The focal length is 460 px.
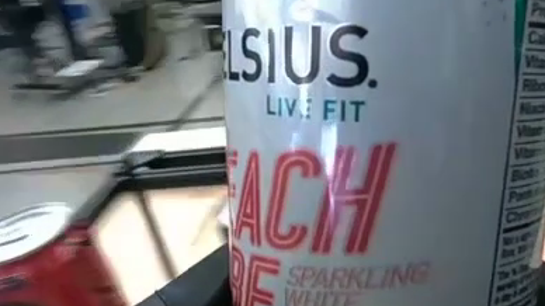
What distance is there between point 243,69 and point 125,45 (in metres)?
4.377

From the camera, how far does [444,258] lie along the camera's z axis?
0.061m

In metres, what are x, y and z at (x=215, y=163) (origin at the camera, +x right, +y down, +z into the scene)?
(-0.077, 0.015, 0.652)

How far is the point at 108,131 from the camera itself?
10.537 feet

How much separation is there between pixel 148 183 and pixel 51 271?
38.5cm

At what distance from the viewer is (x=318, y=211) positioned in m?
0.063

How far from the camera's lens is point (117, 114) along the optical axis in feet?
11.426

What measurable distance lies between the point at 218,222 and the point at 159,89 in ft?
11.307

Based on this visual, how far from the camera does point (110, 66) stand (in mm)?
4186

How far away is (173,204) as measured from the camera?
600mm

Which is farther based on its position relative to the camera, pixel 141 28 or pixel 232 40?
pixel 141 28

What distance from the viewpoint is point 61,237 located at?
10.54 inches

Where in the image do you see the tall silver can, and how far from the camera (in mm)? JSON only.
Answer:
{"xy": [379, 173], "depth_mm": 60}

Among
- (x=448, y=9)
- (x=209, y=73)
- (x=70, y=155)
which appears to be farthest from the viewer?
(x=209, y=73)

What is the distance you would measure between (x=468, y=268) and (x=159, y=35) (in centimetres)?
467.6

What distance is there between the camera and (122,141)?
302.9 centimetres

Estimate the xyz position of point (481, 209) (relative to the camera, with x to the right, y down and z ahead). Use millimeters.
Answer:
(29, 8, 61)

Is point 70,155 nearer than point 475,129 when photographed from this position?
No
